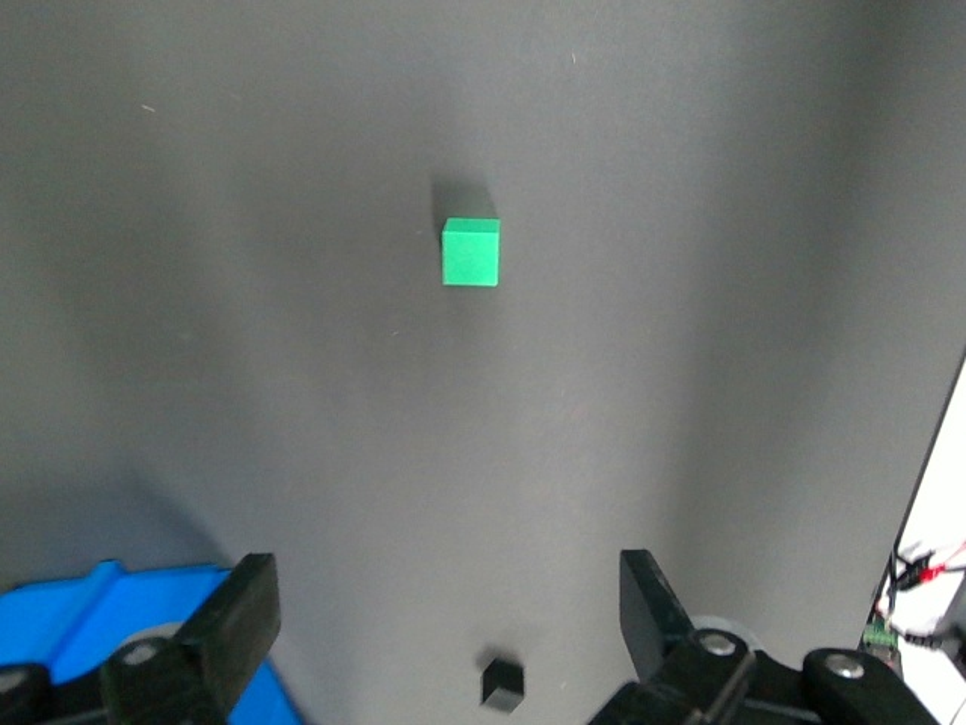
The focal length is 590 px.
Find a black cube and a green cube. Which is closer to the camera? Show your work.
Black cube: pixel (501, 681), depth ~ 60.5 cm
Green cube: pixel (470, 251), depth ~ 37.1 cm
Comparison: 37.1 < 60.5
Closer to the camera: green cube
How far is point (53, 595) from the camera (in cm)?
55.1
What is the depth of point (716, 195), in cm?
37.9
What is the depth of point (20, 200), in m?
0.394
